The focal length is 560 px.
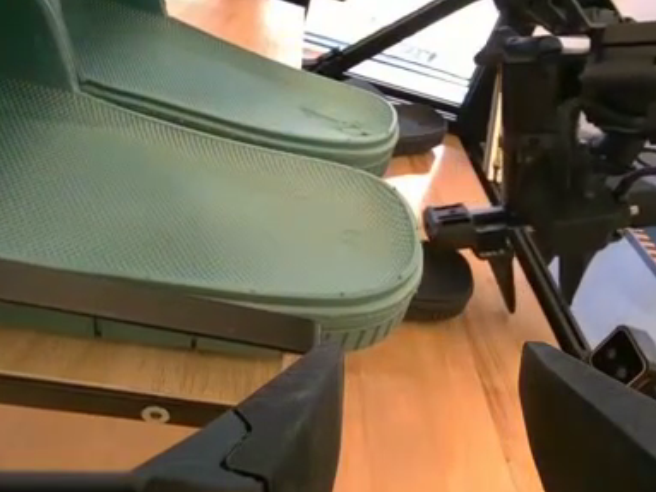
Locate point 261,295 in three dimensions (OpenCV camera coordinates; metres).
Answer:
(-0.014, 0.010, 0.117)

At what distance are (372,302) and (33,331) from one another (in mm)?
70

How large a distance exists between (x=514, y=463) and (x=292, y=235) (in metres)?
0.291

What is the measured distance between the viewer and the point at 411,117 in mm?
703

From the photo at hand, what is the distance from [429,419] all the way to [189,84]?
0.829 feet

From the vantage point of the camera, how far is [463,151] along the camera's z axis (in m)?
0.730

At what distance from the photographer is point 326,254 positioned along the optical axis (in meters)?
0.135

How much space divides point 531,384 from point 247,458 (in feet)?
0.159

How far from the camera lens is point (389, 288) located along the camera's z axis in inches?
5.11

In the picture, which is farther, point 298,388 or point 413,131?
point 413,131

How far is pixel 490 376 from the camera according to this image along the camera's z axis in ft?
1.339

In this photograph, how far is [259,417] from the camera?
7.2 centimetres

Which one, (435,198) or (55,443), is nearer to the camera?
(55,443)

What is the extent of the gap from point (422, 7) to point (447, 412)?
0.514m

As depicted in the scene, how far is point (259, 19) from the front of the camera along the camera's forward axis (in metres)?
0.427

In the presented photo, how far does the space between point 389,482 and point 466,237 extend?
7.90 inches

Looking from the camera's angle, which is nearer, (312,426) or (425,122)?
(312,426)

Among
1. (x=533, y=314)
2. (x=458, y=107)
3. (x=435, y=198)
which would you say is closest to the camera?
(x=533, y=314)

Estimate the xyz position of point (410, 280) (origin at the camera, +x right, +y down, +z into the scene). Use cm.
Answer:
(2.1, 0.9, 13.8)

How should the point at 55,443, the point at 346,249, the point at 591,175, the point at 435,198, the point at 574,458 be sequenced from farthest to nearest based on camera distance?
the point at 435,198 → the point at 591,175 → the point at 55,443 → the point at 346,249 → the point at 574,458

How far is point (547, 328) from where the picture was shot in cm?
47.6

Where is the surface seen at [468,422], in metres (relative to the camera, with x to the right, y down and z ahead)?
(0.096, 0.120, 0.367)

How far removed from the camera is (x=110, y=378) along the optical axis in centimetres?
10.9
